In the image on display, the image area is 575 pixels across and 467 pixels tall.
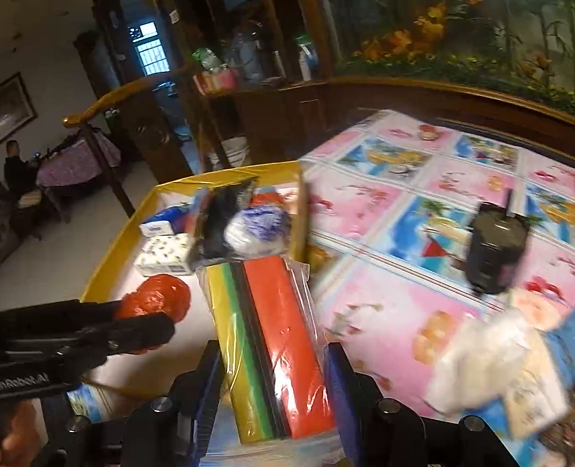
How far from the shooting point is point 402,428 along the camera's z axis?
0.061 metres

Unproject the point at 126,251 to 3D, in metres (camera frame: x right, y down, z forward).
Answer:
(-0.214, 0.019, 0.349)

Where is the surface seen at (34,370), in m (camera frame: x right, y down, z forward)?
(-0.107, 0.054, 0.079)

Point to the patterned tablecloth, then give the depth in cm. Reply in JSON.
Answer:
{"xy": [396, 228], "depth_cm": 32.4}

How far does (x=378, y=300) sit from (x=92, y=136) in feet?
2.841

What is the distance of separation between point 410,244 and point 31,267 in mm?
3462

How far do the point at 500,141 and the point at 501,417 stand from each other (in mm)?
557

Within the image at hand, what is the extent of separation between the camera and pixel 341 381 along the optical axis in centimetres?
8.8

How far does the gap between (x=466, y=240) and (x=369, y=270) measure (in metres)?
0.123

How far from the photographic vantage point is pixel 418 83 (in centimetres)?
108.2

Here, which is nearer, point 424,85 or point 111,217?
point 424,85

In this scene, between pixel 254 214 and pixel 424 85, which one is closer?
pixel 254 214

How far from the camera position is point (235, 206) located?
346 mm

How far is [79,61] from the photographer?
3.244 meters

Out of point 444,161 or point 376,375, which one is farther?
point 444,161

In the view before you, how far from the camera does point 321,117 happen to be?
1517mm

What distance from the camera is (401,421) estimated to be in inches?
2.53

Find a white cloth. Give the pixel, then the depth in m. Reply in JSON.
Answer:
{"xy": [487, 353], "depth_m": 0.139}

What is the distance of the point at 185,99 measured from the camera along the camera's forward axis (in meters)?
2.087
